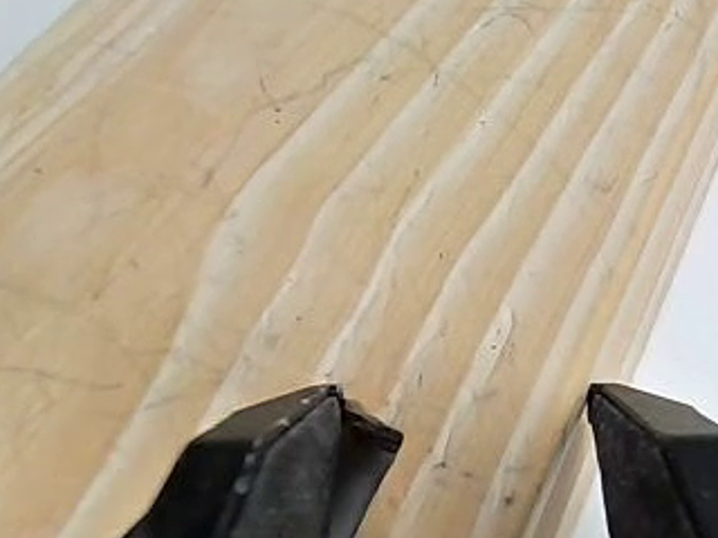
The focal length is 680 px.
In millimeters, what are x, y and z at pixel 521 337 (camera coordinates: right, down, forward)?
(26, 11, 106)

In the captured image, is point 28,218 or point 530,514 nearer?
point 530,514

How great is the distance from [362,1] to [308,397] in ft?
0.350

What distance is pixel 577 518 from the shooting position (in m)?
0.095

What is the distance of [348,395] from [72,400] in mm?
43

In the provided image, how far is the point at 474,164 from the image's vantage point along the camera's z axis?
5.15 inches

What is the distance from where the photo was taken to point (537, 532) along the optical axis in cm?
8.9

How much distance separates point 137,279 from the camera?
0.125 metres

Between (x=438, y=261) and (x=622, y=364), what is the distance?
0.036 m

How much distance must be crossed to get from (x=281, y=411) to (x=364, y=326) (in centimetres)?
3.3

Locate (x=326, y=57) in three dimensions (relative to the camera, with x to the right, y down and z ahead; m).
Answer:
(-0.006, -0.043, 0.154)

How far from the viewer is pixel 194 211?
133 mm

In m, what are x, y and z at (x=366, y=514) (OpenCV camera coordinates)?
(0.001, 0.034, 0.092)

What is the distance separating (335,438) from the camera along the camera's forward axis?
3.55 inches

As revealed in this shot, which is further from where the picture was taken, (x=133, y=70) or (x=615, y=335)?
(x=133, y=70)

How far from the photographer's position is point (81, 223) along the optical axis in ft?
0.445

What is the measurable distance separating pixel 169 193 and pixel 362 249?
0.039 m

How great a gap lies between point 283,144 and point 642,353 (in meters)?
0.079

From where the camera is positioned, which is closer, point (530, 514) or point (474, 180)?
point (530, 514)

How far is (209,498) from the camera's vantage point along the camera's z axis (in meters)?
0.064

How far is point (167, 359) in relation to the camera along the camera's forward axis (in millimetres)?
114
